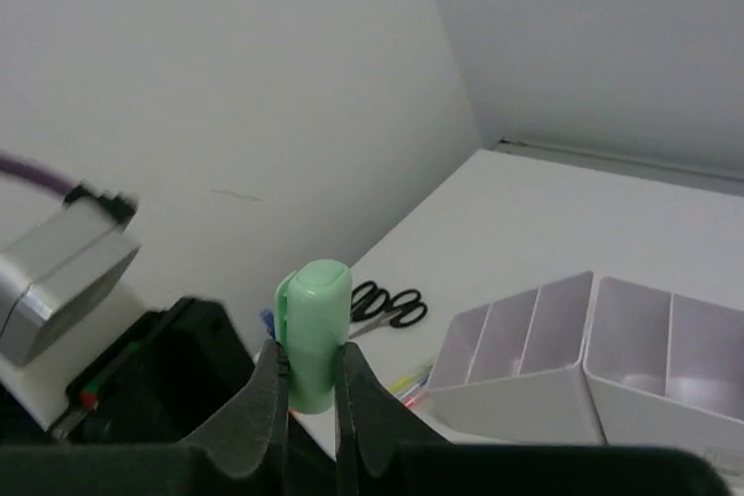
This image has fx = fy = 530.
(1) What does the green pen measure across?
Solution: 20 millimetres
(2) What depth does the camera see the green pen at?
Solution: 137 millimetres
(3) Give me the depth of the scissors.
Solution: 670 millimetres
